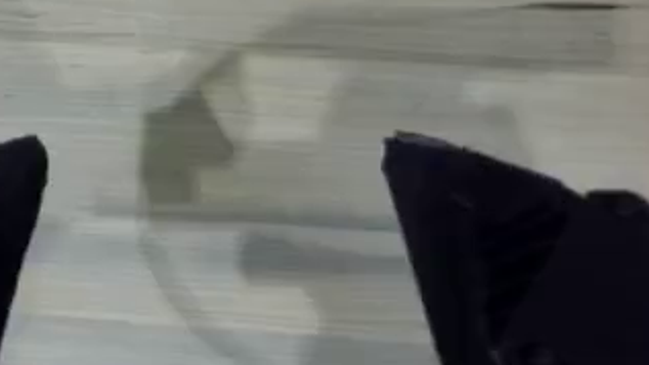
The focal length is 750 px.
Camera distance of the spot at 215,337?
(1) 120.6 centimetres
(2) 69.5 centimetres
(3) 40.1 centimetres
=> (3)
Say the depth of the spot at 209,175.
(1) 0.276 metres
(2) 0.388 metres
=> (2)
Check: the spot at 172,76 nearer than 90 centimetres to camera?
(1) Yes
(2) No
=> (1)
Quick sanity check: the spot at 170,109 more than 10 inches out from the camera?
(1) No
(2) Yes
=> (2)
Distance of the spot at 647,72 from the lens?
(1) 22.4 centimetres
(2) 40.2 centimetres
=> (2)
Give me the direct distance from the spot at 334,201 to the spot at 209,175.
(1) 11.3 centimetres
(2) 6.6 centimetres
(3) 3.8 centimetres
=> (2)
